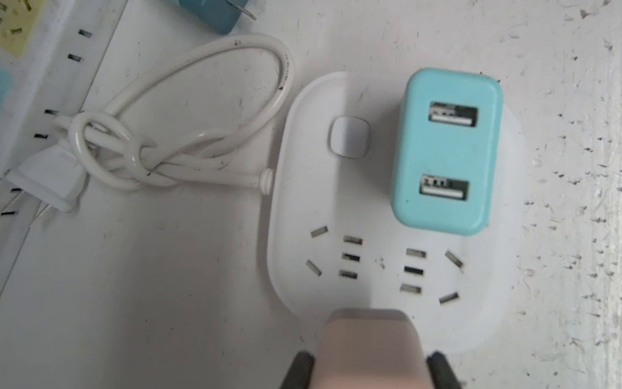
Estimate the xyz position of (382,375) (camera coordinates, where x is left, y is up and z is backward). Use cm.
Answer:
(-1.4, -3.2, -7.5)

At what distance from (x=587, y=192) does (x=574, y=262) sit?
1.13 inches

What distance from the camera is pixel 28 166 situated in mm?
206

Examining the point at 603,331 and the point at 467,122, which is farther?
the point at 603,331

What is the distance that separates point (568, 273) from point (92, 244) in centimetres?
24.1

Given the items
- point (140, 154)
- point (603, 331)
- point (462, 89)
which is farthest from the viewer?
point (140, 154)

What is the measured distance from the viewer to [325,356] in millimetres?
84

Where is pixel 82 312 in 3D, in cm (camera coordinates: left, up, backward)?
(12.1, -5.8, -23.4)

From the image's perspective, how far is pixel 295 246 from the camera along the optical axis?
15.9 centimetres

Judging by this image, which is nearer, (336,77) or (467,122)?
(467,122)

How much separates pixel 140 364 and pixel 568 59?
25.3cm

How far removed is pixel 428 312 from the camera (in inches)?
5.59

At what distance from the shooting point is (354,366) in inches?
3.08

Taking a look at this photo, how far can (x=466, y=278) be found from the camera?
0.137 metres

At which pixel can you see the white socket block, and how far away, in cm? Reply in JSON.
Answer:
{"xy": [299, 174], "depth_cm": 15.7}

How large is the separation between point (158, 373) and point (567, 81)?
0.789 feet

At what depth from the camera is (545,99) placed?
0.489 feet

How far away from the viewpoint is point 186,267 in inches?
8.34
